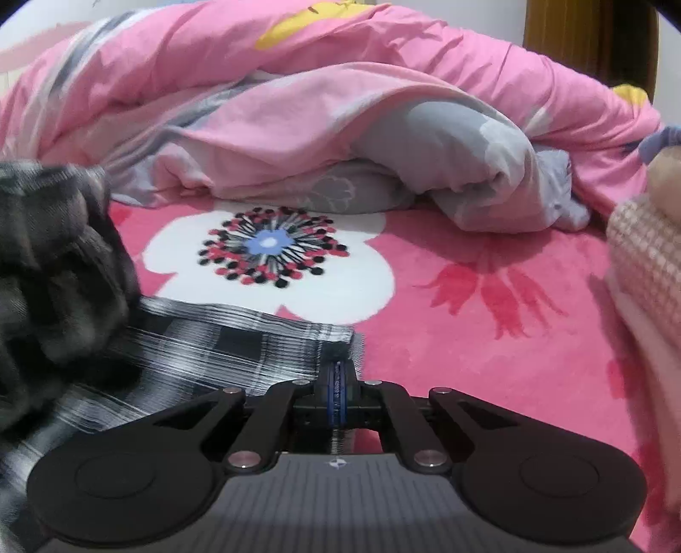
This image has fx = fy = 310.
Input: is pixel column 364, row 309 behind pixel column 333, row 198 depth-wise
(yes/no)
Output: no
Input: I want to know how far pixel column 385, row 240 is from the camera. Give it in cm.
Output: 29.4
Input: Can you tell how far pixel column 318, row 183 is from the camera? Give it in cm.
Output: 30.6
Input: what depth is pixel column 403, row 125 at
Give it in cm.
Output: 23.2
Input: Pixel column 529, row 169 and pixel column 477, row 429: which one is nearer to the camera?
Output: pixel column 477, row 429
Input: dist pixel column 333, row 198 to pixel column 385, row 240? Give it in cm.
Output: 7.2
